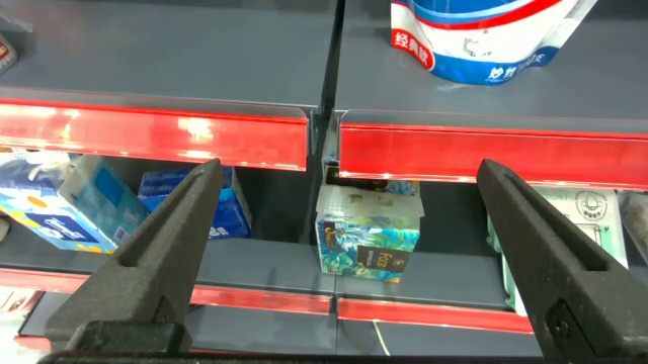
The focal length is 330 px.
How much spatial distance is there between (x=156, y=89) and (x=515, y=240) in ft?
0.834

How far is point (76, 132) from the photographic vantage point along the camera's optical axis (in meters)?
0.255

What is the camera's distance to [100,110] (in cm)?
24.3

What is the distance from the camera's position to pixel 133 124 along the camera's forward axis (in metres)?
0.246

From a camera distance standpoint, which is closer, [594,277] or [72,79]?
[594,277]

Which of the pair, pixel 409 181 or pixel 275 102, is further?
pixel 409 181

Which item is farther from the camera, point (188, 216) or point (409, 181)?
point (409, 181)

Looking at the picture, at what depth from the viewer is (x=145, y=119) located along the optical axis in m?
0.243

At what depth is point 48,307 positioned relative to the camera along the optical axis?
0.944 m

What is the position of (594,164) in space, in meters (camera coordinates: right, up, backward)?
(0.188, 0.012, -0.227)

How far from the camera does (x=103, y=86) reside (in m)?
0.255

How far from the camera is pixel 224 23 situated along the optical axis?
29.7cm

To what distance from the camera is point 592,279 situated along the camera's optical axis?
0.072 metres

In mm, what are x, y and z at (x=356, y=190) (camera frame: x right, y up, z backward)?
(44, -12, -421)

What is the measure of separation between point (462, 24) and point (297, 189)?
1.572 feet

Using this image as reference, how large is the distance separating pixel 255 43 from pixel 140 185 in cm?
41.9

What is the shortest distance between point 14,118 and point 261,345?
748mm
